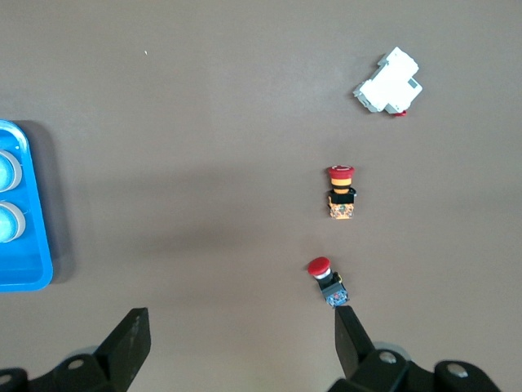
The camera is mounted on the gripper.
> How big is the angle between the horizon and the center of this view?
about 78 deg
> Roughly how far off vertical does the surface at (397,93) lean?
about 89 deg
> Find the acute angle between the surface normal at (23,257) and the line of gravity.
about 2 deg
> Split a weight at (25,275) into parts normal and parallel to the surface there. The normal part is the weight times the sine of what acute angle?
about 29 deg
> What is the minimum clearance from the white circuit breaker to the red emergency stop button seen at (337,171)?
about 3.2 inches
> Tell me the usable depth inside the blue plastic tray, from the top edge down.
about 1.2 inches
